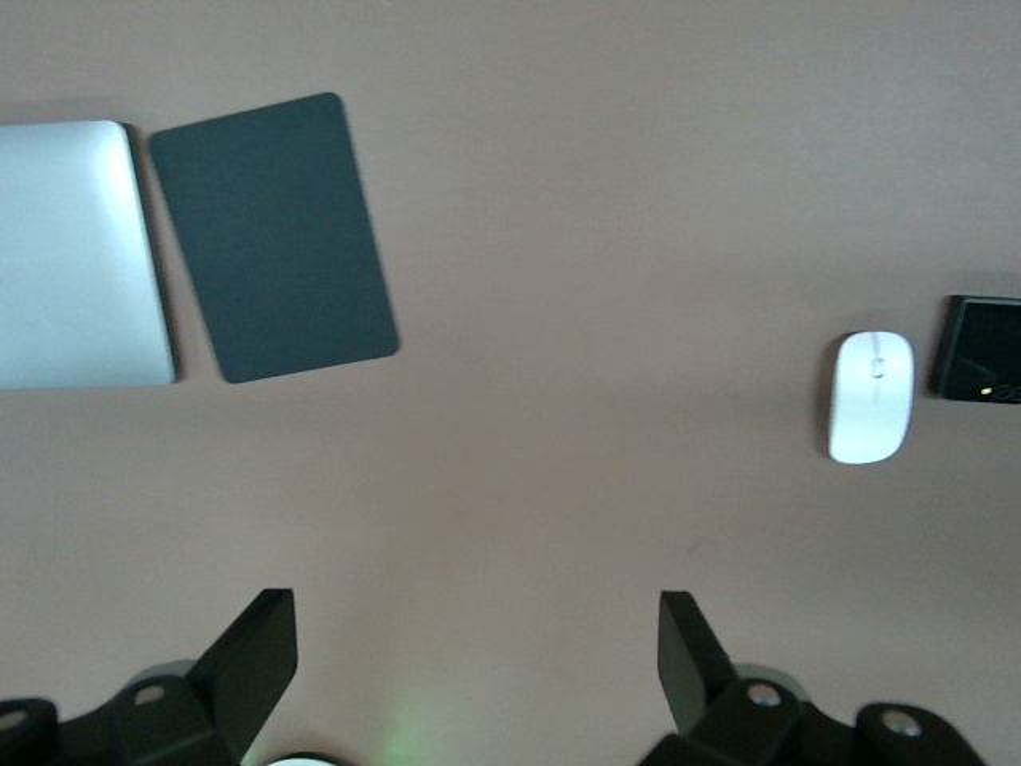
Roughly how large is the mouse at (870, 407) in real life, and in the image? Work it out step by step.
Physical span ≈ 11.2 cm
Edges: (865, 464), (879, 330)
Span in the image = sqrt((879 - 865)^2 + (464 - 330)^2) = 135 px
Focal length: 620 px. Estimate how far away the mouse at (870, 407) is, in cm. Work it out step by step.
Depth = focal length * physical span / span in the image = 620 * 11.2 / 135 = 51.4 cm
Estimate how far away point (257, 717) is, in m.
0.128
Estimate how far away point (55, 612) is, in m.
0.613
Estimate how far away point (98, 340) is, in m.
0.525
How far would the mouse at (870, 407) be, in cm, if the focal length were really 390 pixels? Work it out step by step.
Depth = focal length * physical span / span in the image = 390 * 11.2 / 135 = 32.4 cm
